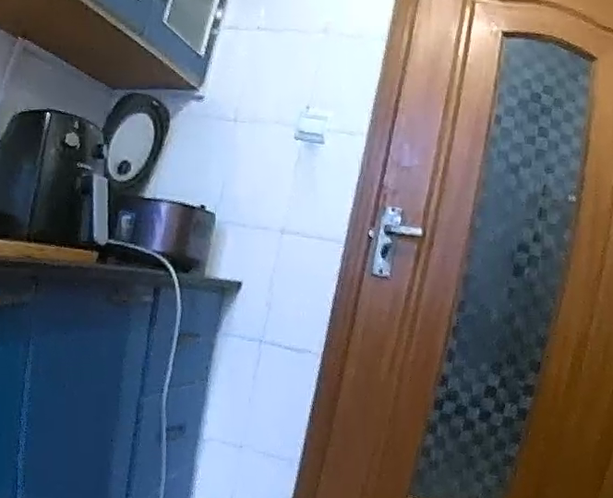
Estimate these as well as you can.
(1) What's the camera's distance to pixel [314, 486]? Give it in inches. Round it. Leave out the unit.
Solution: 55
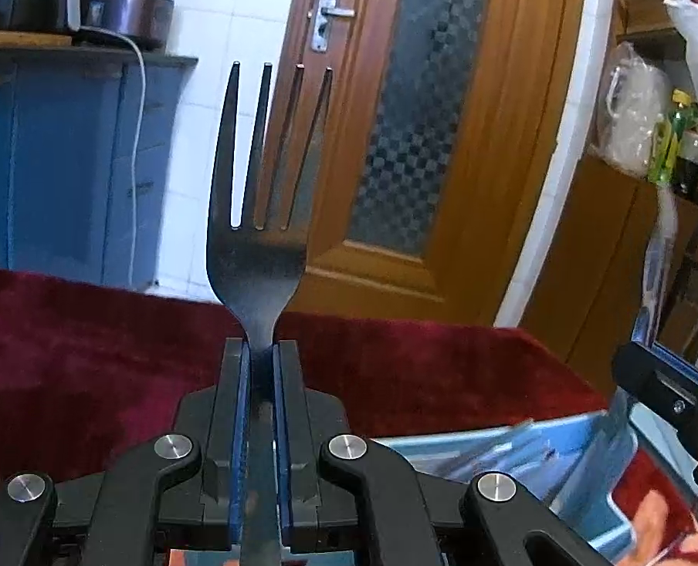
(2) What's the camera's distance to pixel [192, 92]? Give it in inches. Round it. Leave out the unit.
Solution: 52
